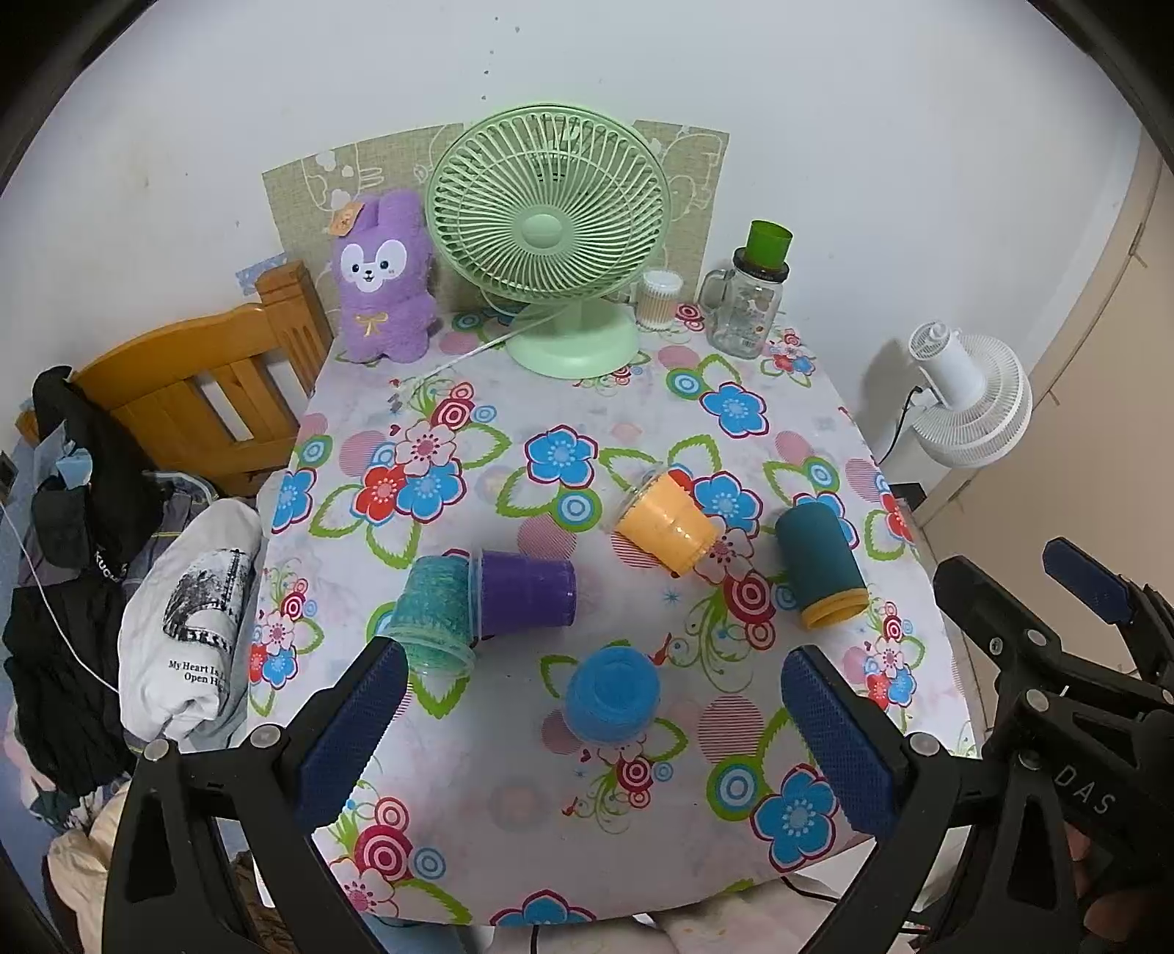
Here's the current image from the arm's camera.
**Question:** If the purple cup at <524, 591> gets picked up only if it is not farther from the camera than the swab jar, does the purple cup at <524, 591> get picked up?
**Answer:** yes

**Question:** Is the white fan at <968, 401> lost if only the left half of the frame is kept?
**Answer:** yes

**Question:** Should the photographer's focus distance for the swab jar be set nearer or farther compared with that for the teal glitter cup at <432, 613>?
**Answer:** farther

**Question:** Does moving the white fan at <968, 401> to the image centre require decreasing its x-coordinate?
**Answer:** yes

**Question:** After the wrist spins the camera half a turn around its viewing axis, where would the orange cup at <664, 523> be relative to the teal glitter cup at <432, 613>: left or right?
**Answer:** left

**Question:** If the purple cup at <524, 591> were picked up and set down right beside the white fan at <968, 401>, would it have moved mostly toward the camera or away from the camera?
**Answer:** away from the camera

